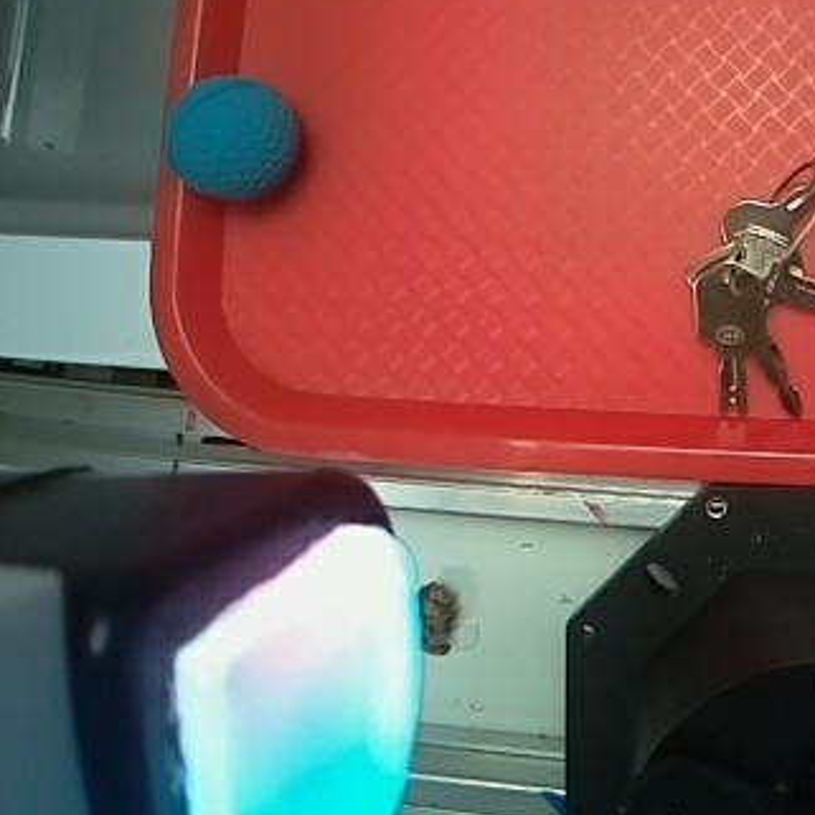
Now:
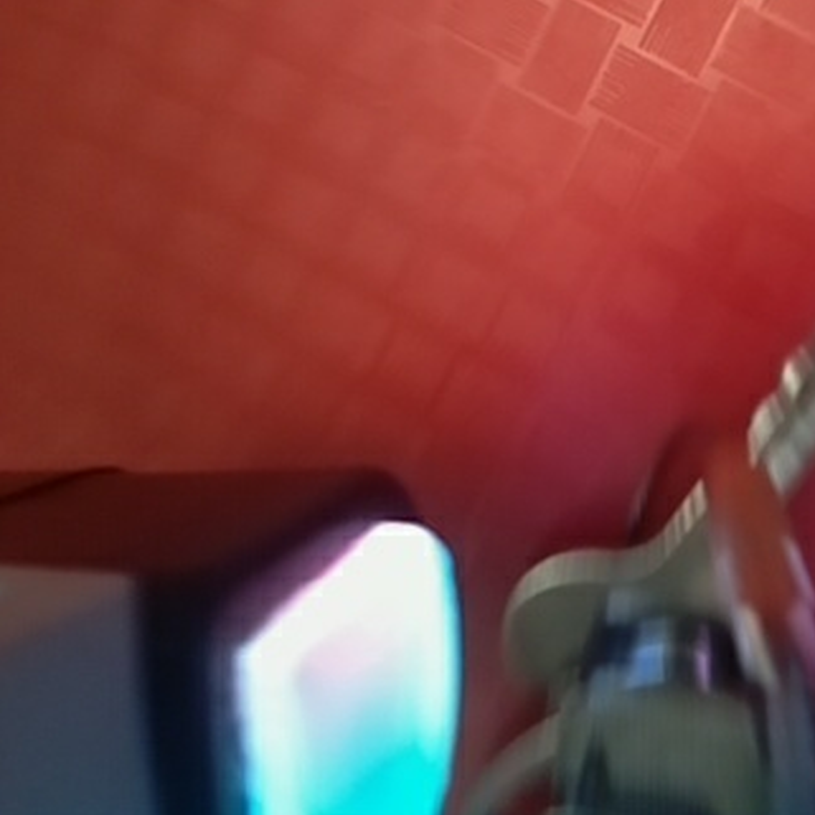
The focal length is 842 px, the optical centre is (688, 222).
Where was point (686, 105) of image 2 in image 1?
[779, 107]
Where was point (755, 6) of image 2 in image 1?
[808, 85]
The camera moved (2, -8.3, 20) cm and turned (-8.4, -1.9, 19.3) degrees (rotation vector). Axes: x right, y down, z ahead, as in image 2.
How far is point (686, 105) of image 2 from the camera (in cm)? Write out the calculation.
Same point in image 1: (779, 107)
Lens distortion: small
Corrected for the turn = (779, 107) rotated by (8.4, 1.9, -19.3) degrees = (744, -50)
Shift in y = -50 - 105 = -155 px
Pixels from centre = -50 - 222 = -272 px
Depth = (focal length × move down - pixels from centre × move ahead) / shift = (842 × (-8.3) - (-272) × 20) / (-155) = (-6988.6 - (-5440)) / (-155) = -1548.6 / (-155) = 10.0 cm
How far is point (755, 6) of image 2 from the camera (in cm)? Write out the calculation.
Same point in image 1: (808, 85)
Lens distortion: small
Corrected for the turn = (808, 85) rotated by (8.4, 1.9, -19.3) degrees = (766, -83)
Shift in y = -83 - 6 = -89 px
Pixels from centre = -83 - 222 = -305 px
Depth = (focal length × move down - pixels from centre × move ahead) / shift = (842 × (-8.3) - (-305) × 20) / (-89) = (-6988.6 - (-6100)) / (-89) = -888.6 / (-89) = 10.0 cm
